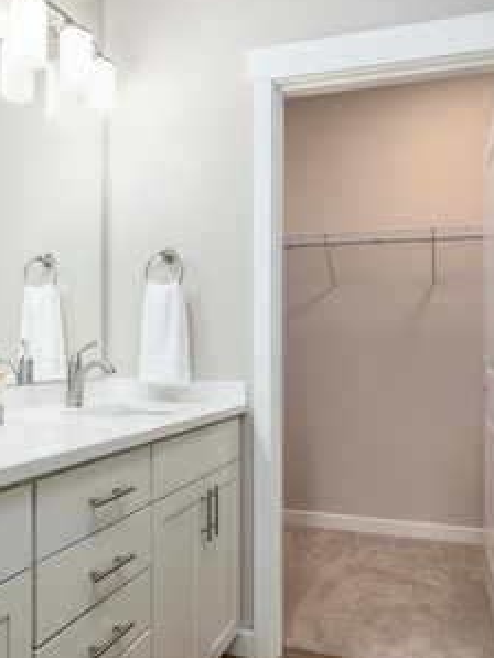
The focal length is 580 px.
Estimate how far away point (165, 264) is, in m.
2.177
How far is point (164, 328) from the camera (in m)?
2.109
